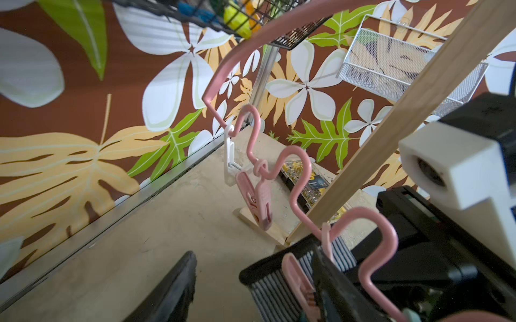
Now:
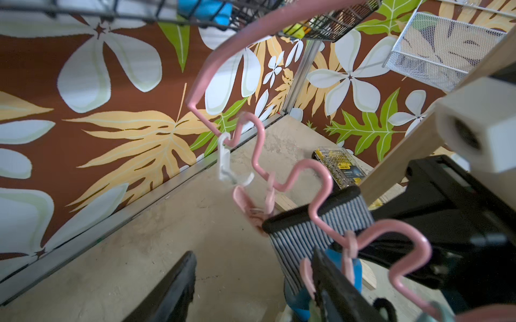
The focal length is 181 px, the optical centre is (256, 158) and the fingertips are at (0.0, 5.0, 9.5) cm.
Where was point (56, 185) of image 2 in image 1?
out of view
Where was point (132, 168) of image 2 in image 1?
[26, 215]
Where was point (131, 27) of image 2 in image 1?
out of view
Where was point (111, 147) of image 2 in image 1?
out of view
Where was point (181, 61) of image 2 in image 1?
[97, 65]
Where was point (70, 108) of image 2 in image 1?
out of view
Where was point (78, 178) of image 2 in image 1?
out of view
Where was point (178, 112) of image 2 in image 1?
[102, 132]
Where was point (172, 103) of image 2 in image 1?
[90, 121]
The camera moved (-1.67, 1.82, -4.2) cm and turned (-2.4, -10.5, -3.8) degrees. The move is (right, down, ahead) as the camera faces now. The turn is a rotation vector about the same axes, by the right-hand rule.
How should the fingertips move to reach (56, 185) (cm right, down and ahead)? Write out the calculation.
In image 1: out of view, so can't triangulate
Depth by eye ~ 20.1 cm
Right of the camera = (x - centre x) * depth / focal length = (56 - 256) * 20.1 / 181 = -22.2 cm
Down from the camera = (y - centre y) * depth / focal length = (185 - 158) * 20.1 / 181 = 3.0 cm
Offset = (right, down, depth) - fingertips = (-22.2, 3.0, 20.1) - (0.0, 5.0, 9.5) = (-22.2, -2.0, 10.6) cm
Between the fingers? no
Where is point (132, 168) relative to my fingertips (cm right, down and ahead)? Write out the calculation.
In image 1: (26, 215)
Lens distortion: small
With the camera's turn undone = (26, 215) rotated by (2.4, 10.5, 3.8) degrees = (96, 186)
Parallax in x = 96 - 132 = -36 px
Pixels from centre = 96 - 256 = -160 px
Depth = (focal length * move right - pixels from centre * move ahead) / parallax = (181 * (-1.67) - (-160) * (-4.2)) / (-36) = (-302.27 - 672) / (-36) = -974.27 / (-36) = 27.1 cm
Right of the camera = (x - centre x) * depth / focal length = (132 - 256) * 27.1 / 181 = -18.6 cm
Down from the camera = (y - centre y) * depth / focal length = (168 - 158) * 27.1 / 181 = 1.5 cm
Offset = (right, down, depth) - fingertips = (-18.6, 1.5, 27.1) - (0.0, 5.0, 9.5) = (-18.6, -3.5, 17.6) cm
Between the fingers? no
